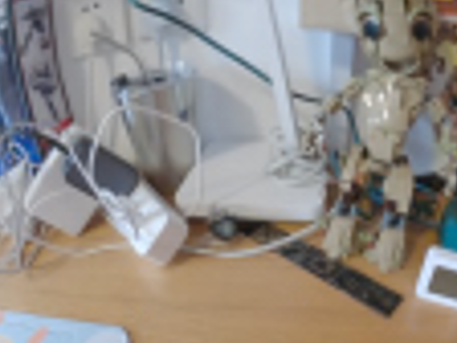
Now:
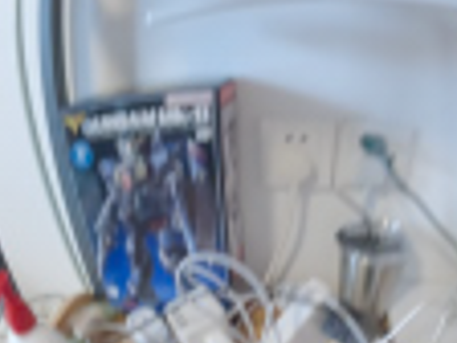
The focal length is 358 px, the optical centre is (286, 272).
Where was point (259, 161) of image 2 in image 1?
[68, 37]
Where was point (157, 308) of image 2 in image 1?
hidden
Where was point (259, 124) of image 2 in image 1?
[65, 6]
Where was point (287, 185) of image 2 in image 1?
[89, 51]
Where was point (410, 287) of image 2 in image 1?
[239, 144]
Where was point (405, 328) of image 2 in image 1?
[202, 181]
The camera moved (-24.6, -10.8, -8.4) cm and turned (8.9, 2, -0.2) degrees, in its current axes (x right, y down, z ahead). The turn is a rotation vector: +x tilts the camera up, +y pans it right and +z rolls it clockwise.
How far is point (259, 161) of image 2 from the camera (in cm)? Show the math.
Match in image 1: (68, 37)
Lens distortion: too large to triangulate
Depth ≈ 41.6 cm
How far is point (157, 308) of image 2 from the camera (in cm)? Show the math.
Match in image 1: hidden, so can't triangulate
Depth ≈ 46.0 cm
